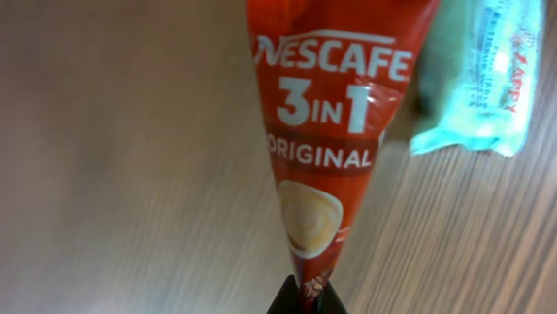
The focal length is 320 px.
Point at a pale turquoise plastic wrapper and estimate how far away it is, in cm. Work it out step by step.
Position in the image: (481, 79)
Opposite edges: (419, 71), (536, 84)
Apparent span = sqrt((536 - 419)^2 + (84 - 71)^2) = 118 px
Physical span ≈ 6.7 cm
Depth = focal length * physical span / apparent span = 320 * 6.7 / 118 = 18.2 cm
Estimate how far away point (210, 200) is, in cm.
17.2
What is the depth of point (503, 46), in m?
0.168
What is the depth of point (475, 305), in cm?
22.7
